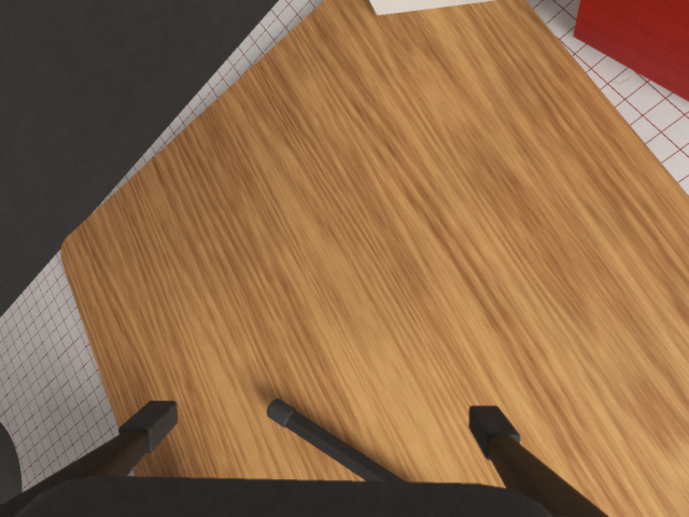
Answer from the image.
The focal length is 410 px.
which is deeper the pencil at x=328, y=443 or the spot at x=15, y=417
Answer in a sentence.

The spot at x=15, y=417 sits farther back.

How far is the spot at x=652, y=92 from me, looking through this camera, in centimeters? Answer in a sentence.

The spot at x=652, y=92 sits about 14.3 centimeters away.

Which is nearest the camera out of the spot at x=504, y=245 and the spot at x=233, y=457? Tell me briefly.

the spot at x=504, y=245

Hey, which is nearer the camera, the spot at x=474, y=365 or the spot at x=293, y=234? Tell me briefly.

The spot at x=474, y=365, by the look of it.

